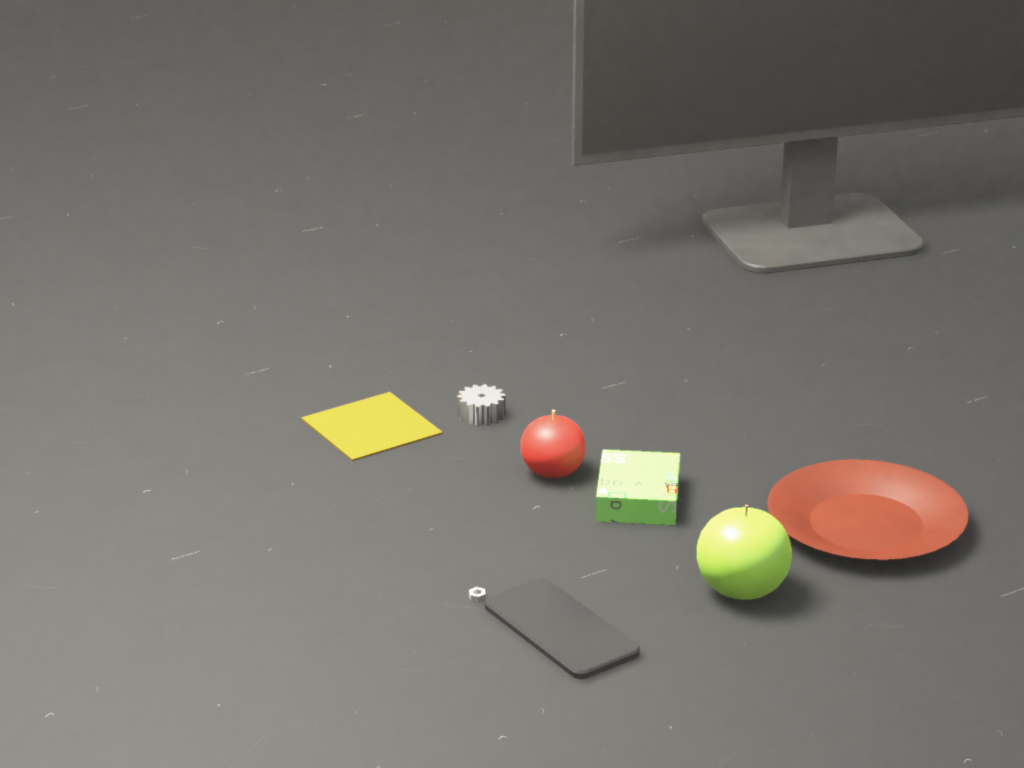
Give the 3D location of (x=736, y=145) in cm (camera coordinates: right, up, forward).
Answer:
(25.0, 26.6, 274.4)

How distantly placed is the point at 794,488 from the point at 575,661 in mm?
348

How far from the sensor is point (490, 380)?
8.214 ft

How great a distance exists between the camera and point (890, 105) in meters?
2.777

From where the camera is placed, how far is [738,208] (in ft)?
9.430

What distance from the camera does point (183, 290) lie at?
2695 millimetres

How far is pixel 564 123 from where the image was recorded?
3145mm

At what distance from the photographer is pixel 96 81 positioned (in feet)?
10.764

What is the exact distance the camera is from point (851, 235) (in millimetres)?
2805

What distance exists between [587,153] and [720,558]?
0.728 meters

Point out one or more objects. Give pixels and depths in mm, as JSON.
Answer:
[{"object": "box", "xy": [638, 487], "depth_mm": 2252}, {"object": "phone", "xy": [562, 628], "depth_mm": 2077}]

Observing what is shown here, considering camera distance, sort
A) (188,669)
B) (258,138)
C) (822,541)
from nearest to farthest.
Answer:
(188,669) < (822,541) < (258,138)

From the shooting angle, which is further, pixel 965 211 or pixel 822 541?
pixel 965 211

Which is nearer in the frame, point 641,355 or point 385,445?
point 385,445

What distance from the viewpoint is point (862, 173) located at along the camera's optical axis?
9.831 ft

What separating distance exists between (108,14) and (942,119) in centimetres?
130.8

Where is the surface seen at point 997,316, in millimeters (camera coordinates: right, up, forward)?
(520, 72, 2639)

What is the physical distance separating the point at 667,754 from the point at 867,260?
976 millimetres
